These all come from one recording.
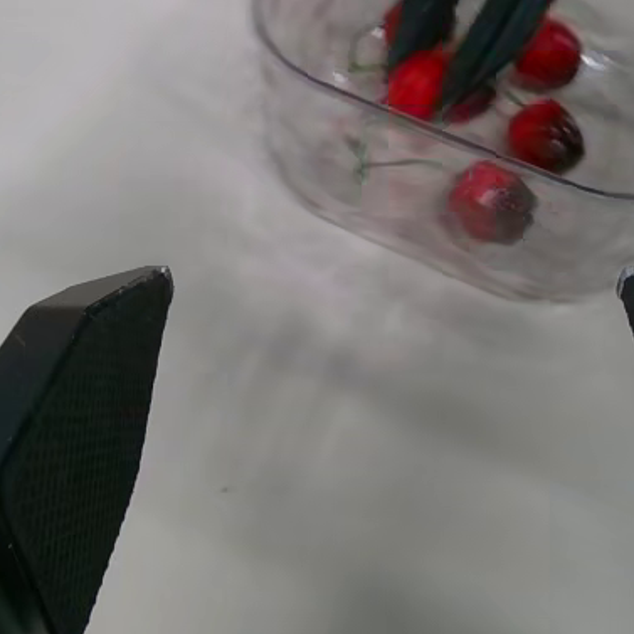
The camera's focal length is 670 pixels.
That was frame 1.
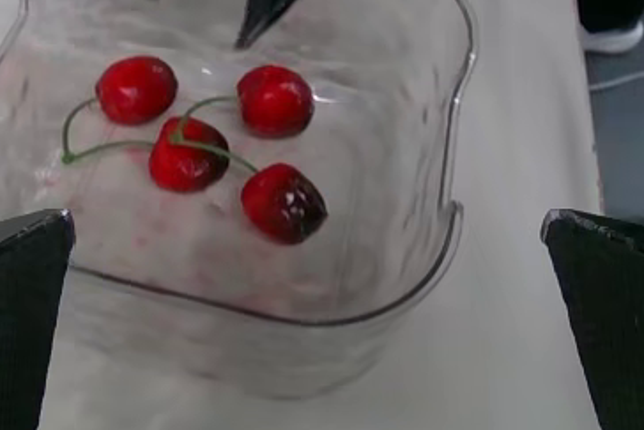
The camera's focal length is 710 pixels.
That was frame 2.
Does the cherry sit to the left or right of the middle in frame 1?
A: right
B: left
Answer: A: right
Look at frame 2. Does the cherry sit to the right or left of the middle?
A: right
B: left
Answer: B: left
